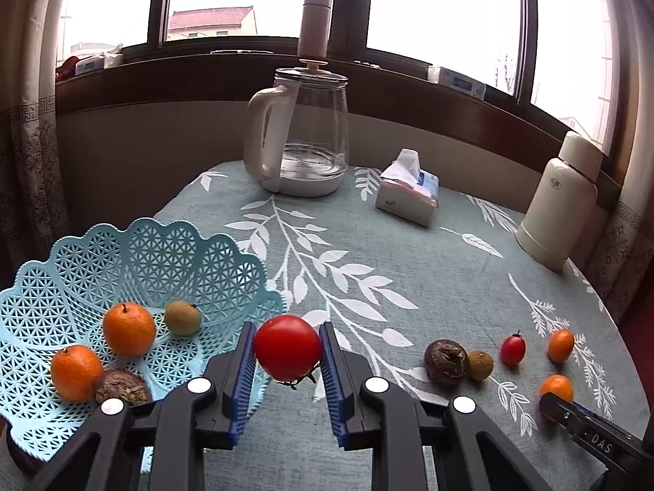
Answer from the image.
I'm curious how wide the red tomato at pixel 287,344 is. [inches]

1.0 inches

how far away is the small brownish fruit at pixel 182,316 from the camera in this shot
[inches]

8.0 inches

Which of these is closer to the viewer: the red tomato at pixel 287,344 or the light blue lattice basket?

the red tomato

